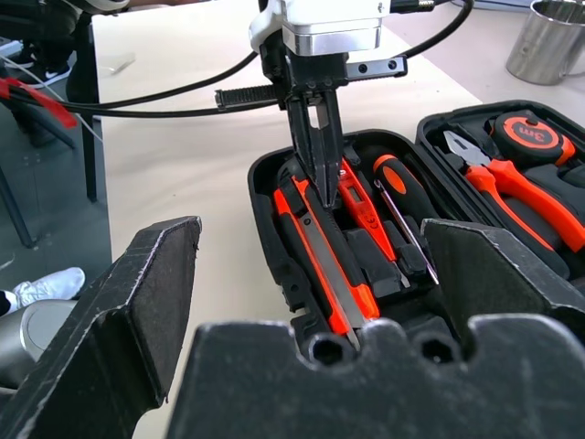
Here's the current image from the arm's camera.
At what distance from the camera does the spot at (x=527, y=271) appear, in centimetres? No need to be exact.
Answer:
Approximately 6 centimetres.
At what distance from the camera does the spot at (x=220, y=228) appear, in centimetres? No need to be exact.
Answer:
Approximately 28 centimetres.
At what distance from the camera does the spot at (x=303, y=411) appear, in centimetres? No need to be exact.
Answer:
Approximately 4 centimetres.
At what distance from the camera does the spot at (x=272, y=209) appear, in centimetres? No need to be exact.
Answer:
Approximately 26 centimetres.
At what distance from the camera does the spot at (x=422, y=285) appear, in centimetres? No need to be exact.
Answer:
Approximately 23 centimetres.
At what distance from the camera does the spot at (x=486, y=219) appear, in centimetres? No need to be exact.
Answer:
Approximately 25 centimetres.
